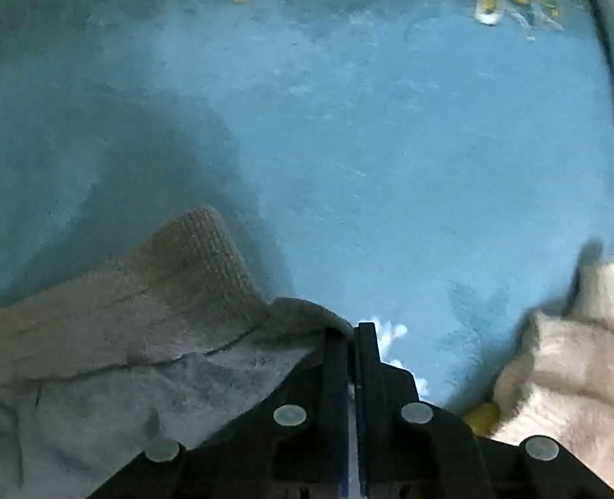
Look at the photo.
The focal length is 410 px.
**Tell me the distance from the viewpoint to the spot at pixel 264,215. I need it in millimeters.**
196 millimetres.

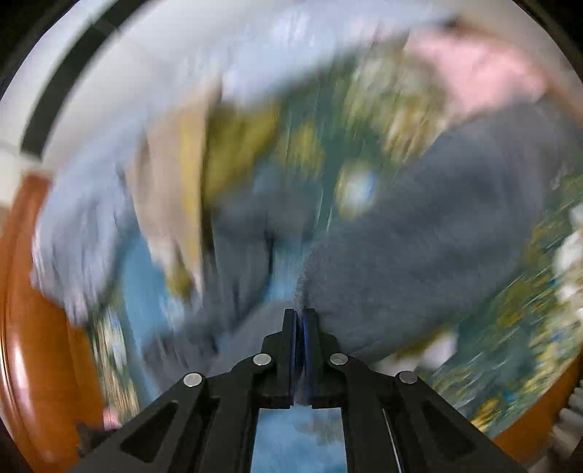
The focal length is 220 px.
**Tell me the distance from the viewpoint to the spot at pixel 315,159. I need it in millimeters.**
335 millimetres.

